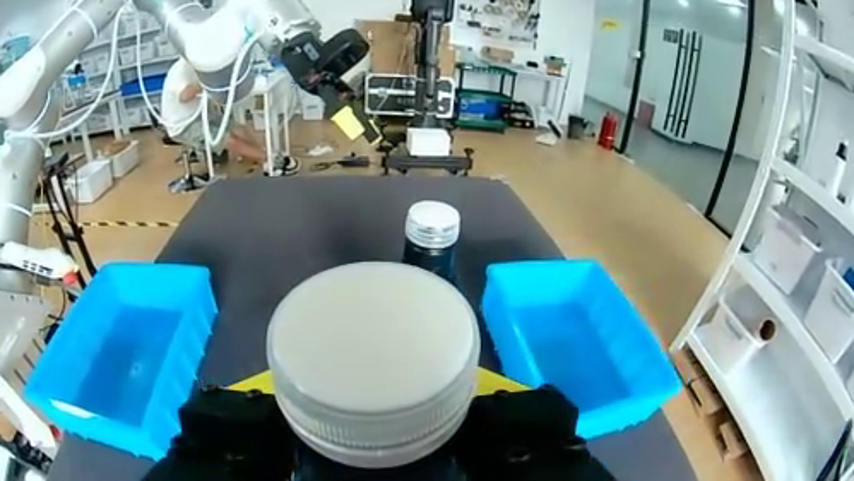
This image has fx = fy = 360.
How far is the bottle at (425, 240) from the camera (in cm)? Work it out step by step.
Actual span ≈ 3.7 cm
Edge pixels: (406, 238), (455, 243)
Span in pixels = √((455 − 406)² + (243 − 238)²) = 49 px
Distance = focal length × actual span ÷ span in pixels = 360 × 3.7 ÷ 49 = 27.2 cm
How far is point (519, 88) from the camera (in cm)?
415.5
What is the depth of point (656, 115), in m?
3.051
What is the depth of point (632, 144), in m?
3.534
